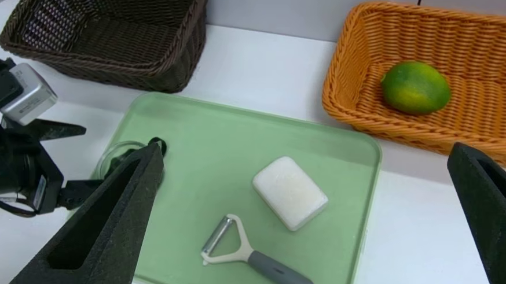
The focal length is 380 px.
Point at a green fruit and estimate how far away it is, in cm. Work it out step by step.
Location: (415, 87)
Opposite edges: (381, 88), (450, 88)
Size in pixels = 450 - 381 = 69 px
Physical size ~ 8.1 cm
Depth = focal length * physical size / size in pixels = 380 * 8.1 / 69 = 44.6 cm
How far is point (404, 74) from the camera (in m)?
0.462
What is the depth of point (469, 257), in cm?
43.0
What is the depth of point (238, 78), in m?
0.594
